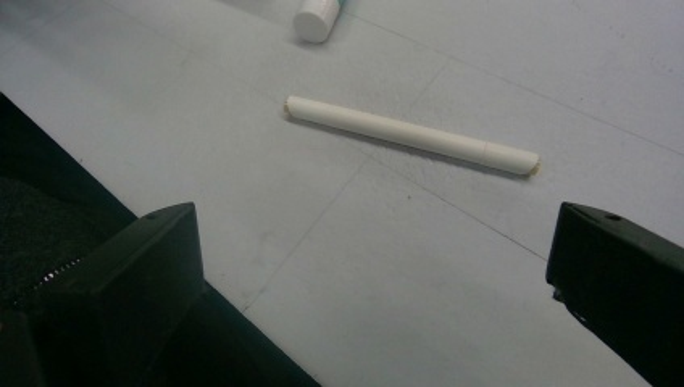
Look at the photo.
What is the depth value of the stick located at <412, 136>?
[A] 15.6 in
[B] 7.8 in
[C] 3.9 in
B
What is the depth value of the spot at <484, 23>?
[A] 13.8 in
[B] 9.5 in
B
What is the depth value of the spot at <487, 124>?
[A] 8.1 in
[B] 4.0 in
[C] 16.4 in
A
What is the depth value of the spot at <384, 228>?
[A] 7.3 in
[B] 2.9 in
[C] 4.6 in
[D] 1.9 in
A
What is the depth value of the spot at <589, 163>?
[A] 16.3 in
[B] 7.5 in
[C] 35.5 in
B
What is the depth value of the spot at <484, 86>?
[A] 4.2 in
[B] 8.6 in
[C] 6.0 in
B
